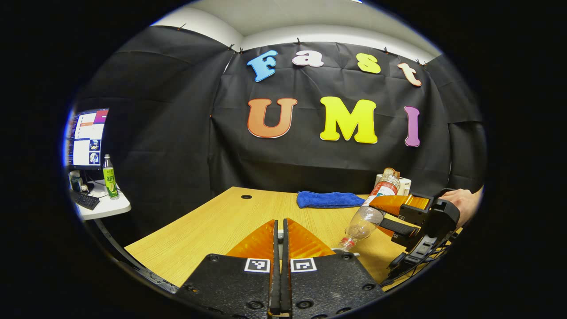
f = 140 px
i need the depth for pixel <214, 227>
(Unit: cm) -> approximately 32.7 centimetres
How far is pixel <176, 196> away from pixel <338, 165> (cm)? -> approximately 88.9 centimetres
Estimate the camera's range to pixel <306, 132>. (Unit: cm) -> approximately 74.8 centimetres
Estimate the distance from the camera to pixel <293, 91>. (Unit: cm) -> approximately 78.2 centimetres
Would pixel <289, 180> be more than 200 centimetres from the camera in this shot? -> no
